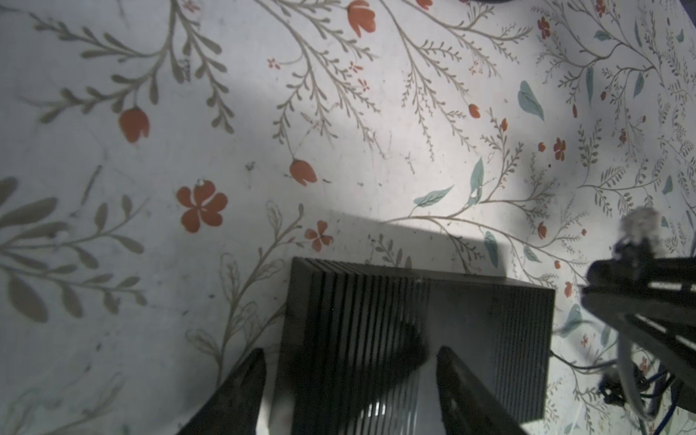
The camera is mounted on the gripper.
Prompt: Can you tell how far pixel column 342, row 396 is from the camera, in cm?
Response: 9

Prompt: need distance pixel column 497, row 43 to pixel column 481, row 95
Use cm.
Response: 4

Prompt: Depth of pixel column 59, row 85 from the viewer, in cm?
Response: 8

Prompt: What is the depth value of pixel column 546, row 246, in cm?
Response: 18

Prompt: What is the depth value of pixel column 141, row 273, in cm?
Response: 8

